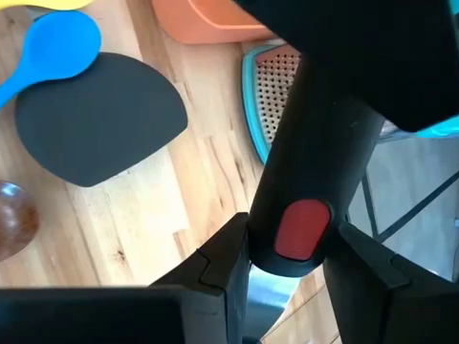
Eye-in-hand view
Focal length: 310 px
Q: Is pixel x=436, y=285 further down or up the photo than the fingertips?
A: down
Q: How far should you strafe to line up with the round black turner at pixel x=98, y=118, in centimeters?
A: left by 14.1 centimeters
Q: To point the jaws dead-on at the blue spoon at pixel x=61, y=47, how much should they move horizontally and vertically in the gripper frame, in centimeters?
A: left by 16.4 centimeters, up by 6.3 centimeters
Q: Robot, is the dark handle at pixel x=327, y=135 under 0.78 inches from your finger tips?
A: no
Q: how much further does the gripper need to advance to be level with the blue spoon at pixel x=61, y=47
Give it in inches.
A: 6.6 inches
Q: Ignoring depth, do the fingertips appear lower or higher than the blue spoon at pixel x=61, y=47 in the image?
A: lower
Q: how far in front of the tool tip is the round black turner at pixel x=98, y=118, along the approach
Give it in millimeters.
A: 157 millimeters
